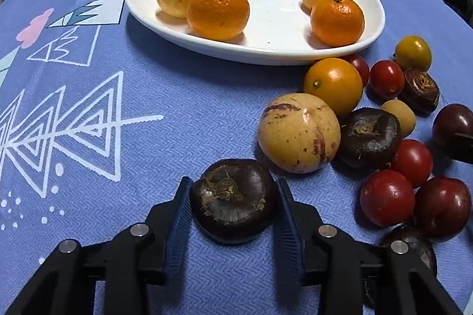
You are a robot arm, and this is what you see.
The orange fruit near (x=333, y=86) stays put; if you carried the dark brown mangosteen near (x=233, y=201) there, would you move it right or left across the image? right
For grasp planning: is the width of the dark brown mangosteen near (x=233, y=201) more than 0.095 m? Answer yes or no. No.
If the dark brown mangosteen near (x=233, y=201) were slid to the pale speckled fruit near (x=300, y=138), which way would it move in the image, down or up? up
